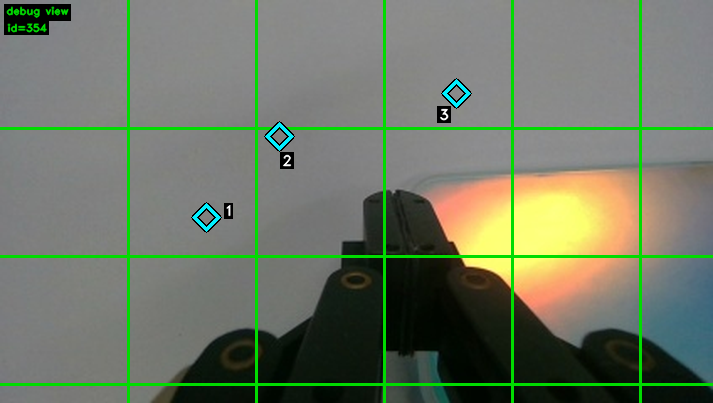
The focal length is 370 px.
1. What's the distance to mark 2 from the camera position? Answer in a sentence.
Its depth is about 5.6 inches.
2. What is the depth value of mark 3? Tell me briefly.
About 5.8 inches.
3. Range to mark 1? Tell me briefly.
Approximately 5.0 inches.
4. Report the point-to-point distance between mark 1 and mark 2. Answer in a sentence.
I'd say 1.6 inches.
